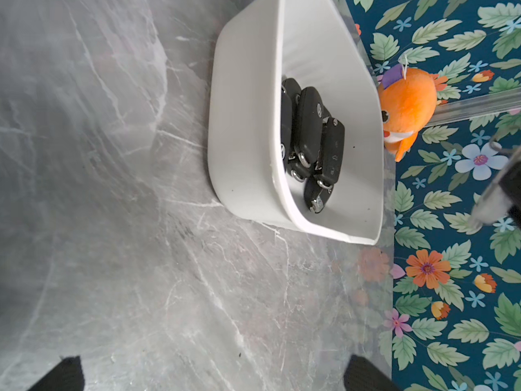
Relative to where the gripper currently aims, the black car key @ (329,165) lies 0.113 m to the right and 0.004 m up.
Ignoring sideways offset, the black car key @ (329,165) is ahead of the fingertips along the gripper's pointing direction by 0.212 m.
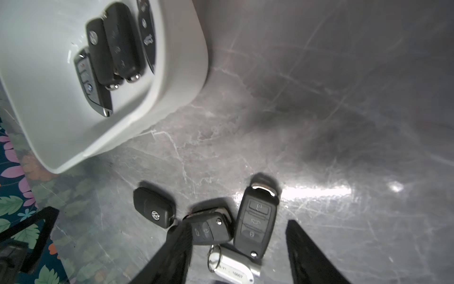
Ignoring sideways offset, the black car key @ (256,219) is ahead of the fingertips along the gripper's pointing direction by 0.035 m.
